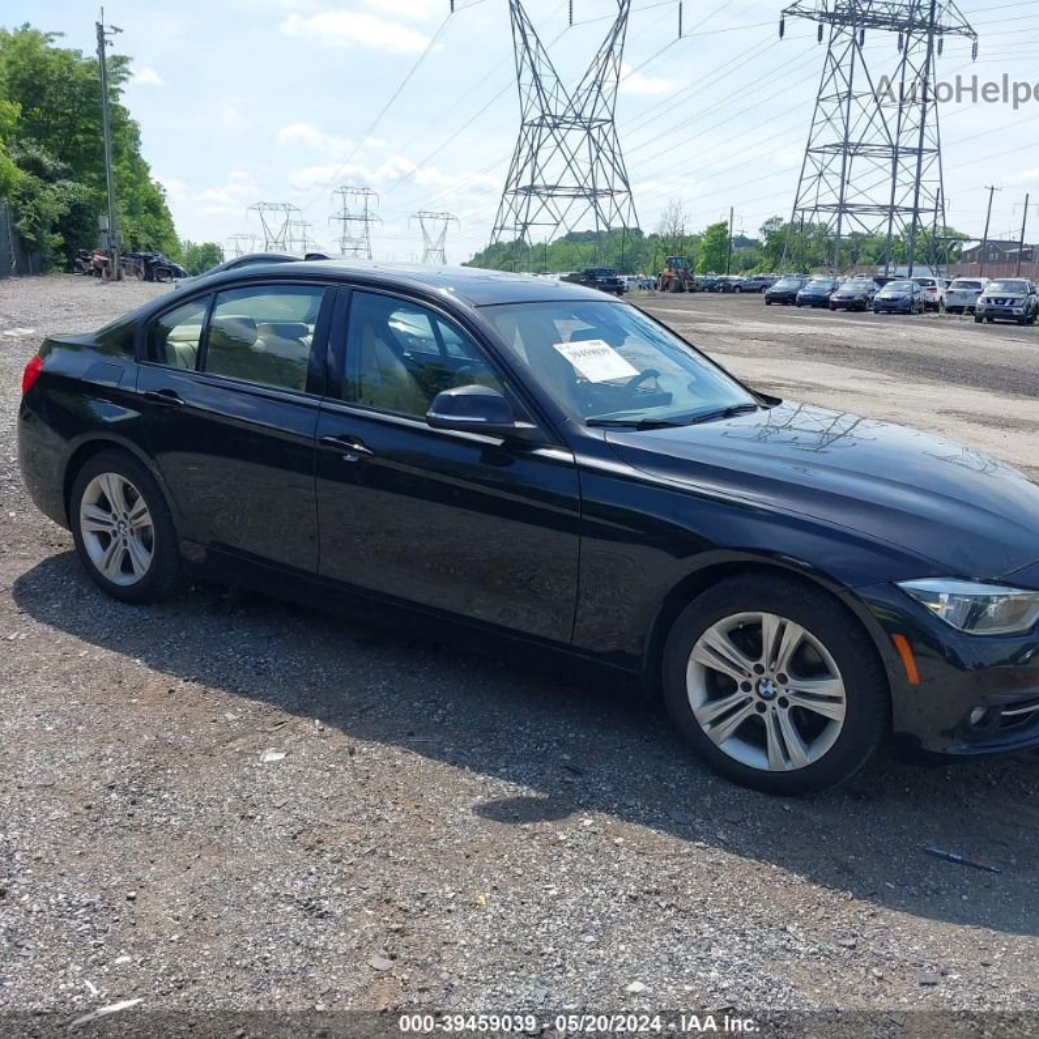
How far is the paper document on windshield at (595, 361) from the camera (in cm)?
483.6
